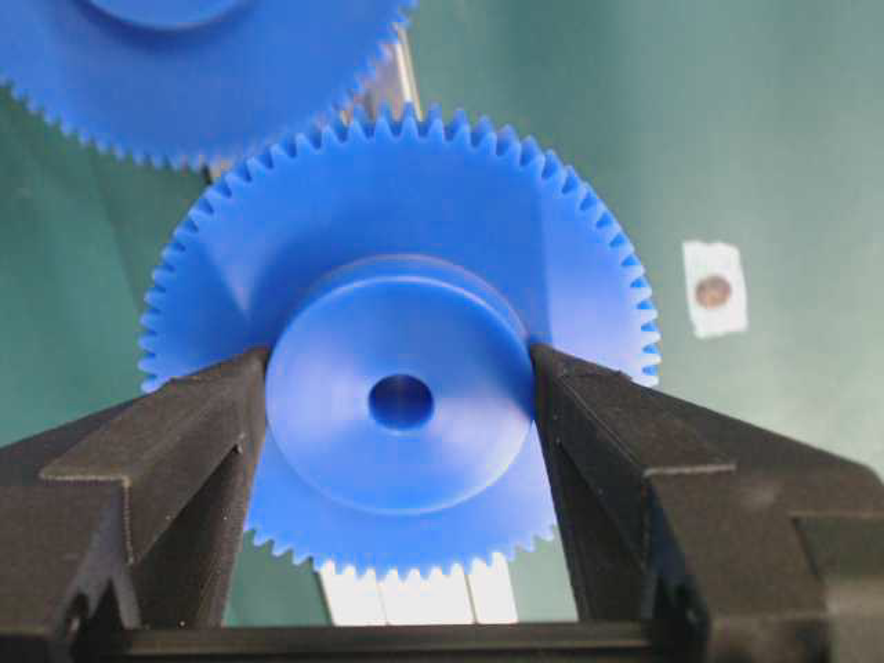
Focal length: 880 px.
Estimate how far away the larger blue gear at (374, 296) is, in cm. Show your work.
Real size ~ 8.9 cm
Opposite edges: (267, 150), (548, 533)
Apparent size = sqrt((548 - 267)**2 + (533 - 150)**2) = 475 px
Distance from the camera = focal length * real size / apparent size = 880 * 8.9 / 475 = 16.5 cm
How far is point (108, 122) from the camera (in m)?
0.22
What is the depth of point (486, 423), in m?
0.16
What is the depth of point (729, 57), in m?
0.26
